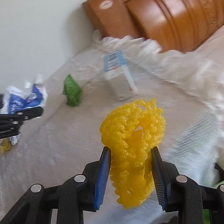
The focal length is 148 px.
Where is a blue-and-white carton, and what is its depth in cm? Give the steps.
Location: (120, 76)
Edges: (106, 81), (129, 71)
Span in pixels = sqrt((129 - 106)^2 + (81 - 71)^2) = 25 px
Physical span: about 4.7 cm
Distance from the camera = focal length * physical span / span in pixels = 148 * 4.7 / 25 = 27.8 cm
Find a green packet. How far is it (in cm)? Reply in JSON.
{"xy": [72, 91], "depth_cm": 35.3}
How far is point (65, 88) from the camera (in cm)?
36.6
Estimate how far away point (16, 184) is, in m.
0.281
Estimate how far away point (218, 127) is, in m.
0.237
